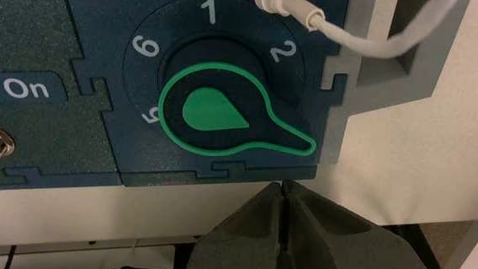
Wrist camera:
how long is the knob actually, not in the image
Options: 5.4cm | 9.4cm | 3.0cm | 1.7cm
5.4cm

